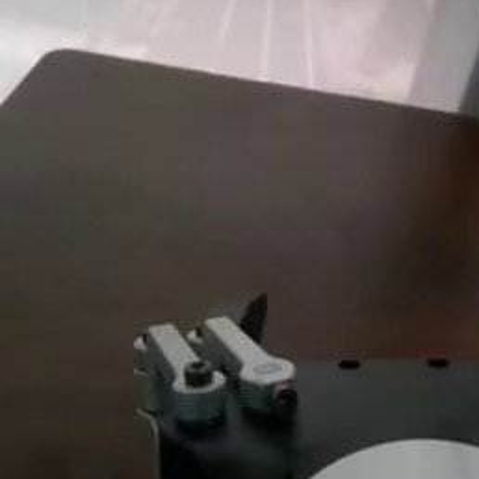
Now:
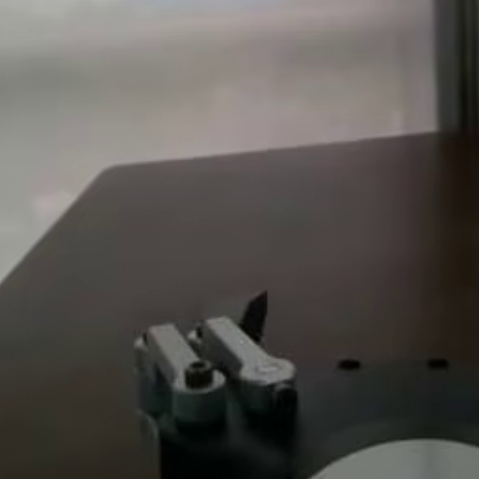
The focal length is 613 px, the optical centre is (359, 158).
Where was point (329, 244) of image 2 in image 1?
[320, 318]
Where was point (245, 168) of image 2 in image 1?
[229, 113]
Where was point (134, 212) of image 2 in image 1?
[68, 162]
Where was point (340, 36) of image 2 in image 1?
out of view
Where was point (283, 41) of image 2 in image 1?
out of view
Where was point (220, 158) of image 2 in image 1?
[198, 83]
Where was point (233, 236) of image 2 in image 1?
[193, 261]
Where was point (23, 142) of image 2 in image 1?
out of view
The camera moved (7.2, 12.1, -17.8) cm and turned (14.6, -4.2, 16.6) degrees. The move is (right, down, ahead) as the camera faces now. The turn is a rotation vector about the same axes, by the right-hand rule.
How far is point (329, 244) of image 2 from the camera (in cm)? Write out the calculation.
In image 1: (320, 318)
Lens distortion: small
Corrected for the turn = (320, 318) rotated by (-14.6, 4.2, -16.6) degrees = (440, 497)
Parallax in y = 497 - 244 = 253 px
Pixels from centre = 497 - 158 = 339 px
Depth = (focal length × move down - pixels from centre × move ahead) / parallax = (613 × 12.1 - 339 × (-17.8)) / 253 = (7417.3 - (-6034.2)) / 253 = 13451.5 / 253 = 53.2 cm
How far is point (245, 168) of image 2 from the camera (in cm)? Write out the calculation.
In image 1: (229, 113)
Lens distortion: small
Corrected for the turn = (229, 113) rotated by (-14.6, 4.2, -16.6) degrees = (288, 301)
Parallax in y = 301 - 168 = 133 px
Pixels from centre = 301 - 158 = 143 px
Depth = (focal length × move down - pixels from centre × move ahead) / parallax = (613 × 12.1 - 143 × (-17.8)) / 133 = (7417.3 - (-2545.4)) / 133 = 9962.7 / 133 = 74.9 cm
